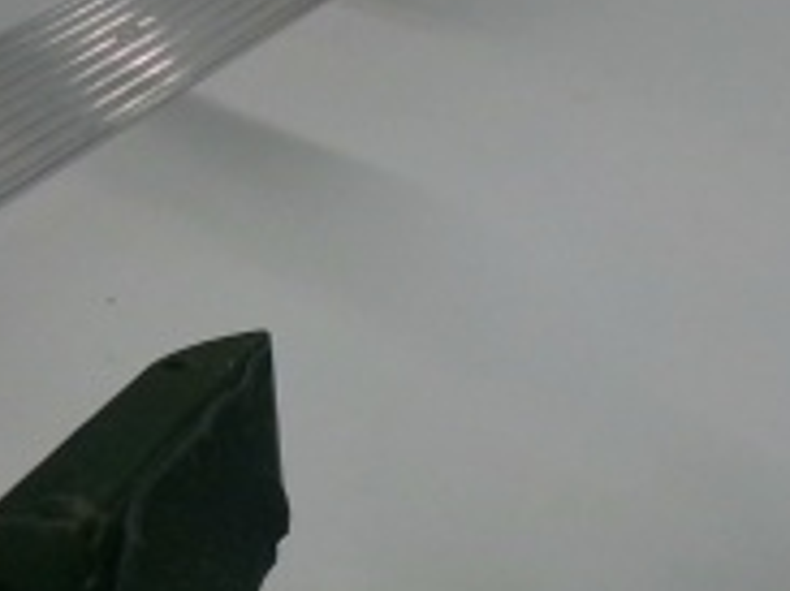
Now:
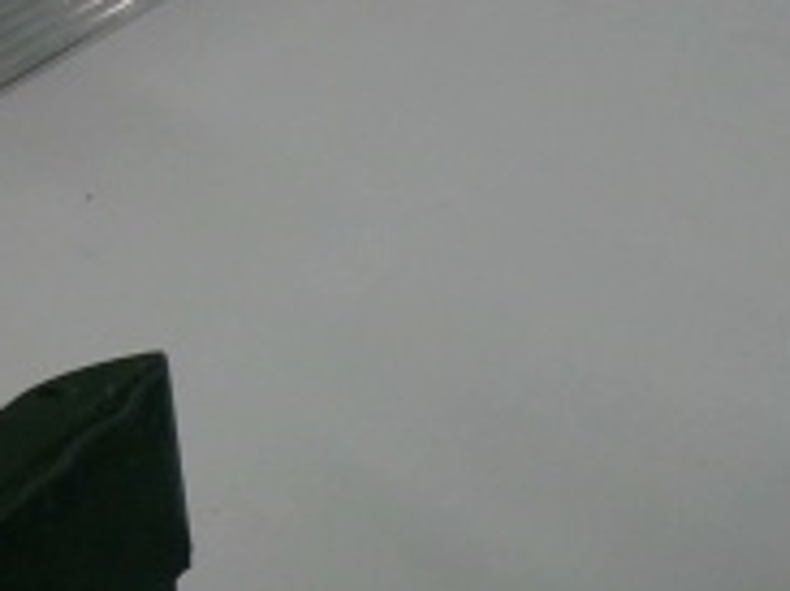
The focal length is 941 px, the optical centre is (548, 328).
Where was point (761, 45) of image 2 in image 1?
[773, 137]
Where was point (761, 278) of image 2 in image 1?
[781, 381]
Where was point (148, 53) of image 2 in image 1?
[169, 147]
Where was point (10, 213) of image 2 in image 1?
[36, 315]
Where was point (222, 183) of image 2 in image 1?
[245, 283]
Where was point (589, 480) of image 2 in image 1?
out of view
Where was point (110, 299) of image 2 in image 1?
hidden
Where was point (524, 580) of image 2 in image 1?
out of view
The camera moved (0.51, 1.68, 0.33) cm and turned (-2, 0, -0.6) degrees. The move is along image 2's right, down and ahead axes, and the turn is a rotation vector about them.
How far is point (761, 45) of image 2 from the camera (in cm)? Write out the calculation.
In image 1: (773, 137)
Lens distortion: small
Corrected for the turn = (773, 137) rotated by (2, 0, 0.6) degrees = (777, 105)
Shift in y = 105 - 45 = 60 px
Pixels from centre = 105 - 328 = -223 px
Depth = (focal length × move down - pixels from centre × move ahead) / shift = (941 × 1.68 - (-223) × 0.33) / 60 = (1580.88 - (-73.59)) / 60 = 1654.47 / 60 = 27.6 cm
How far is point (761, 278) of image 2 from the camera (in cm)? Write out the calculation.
In image 1: (781, 381)
Lens distortion: small
Corrected for the turn = (781, 381) rotated by (2, 0, 0.6) degrees = (780, 351)
Shift in y = 351 - 278 = 73 px
Pixels from centre = 351 - 328 = 23 px
Depth = (focal length × move down - pixels from centre × move ahead) / shift = (941 × 1.68 - 23 × 0.33) / 73 = (1580.88 - 7.59) / 73 = 1573.29 / 73 = 21.6 cm
